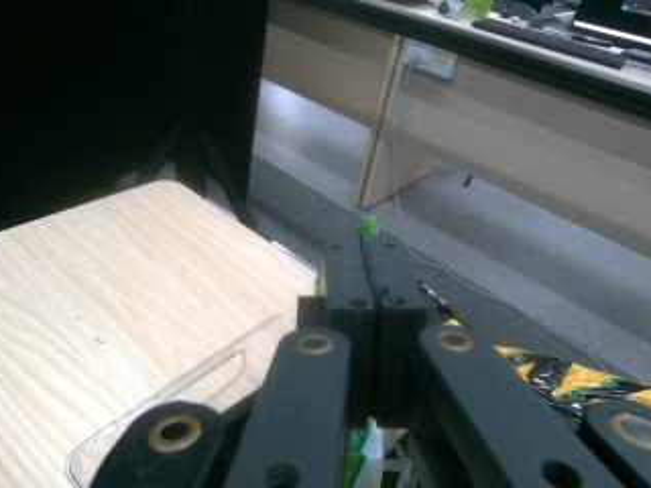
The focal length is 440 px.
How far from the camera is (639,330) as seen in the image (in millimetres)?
1464

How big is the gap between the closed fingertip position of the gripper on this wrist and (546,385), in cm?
10.0

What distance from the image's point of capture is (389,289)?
0.09 m

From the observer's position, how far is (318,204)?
68.54 inches

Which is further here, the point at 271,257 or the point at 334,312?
the point at 271,257

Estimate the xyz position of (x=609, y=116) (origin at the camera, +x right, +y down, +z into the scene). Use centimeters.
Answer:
(73.1, -32.8, 114.4)

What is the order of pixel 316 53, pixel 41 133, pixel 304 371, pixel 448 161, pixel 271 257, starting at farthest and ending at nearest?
pixel 316 53, pixel 448 161, pixel 41 133, pixel 271 257, pixel 304 371

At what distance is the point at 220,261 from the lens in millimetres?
457

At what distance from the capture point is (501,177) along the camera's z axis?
4.537 ft

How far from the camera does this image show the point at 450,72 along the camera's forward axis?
4.377ft

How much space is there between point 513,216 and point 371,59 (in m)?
0.93

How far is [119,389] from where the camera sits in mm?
326

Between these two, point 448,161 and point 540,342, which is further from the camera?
point 448,161

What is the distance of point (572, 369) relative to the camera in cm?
17.9

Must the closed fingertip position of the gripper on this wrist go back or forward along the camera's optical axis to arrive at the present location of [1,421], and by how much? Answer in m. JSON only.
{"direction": "forward", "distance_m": 0.179}

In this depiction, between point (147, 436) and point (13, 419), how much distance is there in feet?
1.05

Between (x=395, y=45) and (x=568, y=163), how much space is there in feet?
2.05

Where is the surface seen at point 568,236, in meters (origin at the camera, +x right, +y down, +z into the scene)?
(1.015, -0.030, 1.856)

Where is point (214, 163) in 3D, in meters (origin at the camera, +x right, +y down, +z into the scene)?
(-0.358, -0.260, 1.426)

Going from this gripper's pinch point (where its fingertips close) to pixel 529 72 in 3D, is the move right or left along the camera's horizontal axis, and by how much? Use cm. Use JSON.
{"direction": "right", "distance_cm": 36.3}

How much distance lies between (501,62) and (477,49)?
0.175 feet

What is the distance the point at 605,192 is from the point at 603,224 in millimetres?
96

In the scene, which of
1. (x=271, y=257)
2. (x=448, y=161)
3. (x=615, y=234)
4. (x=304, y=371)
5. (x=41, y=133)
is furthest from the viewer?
(x=448, y=161)

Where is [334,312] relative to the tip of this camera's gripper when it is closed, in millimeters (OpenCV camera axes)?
(-6, 6, -32)

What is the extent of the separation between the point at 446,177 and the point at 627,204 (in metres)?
0.95

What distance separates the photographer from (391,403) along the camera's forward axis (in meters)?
0.08

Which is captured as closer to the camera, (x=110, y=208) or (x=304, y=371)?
(x=304, y=371)
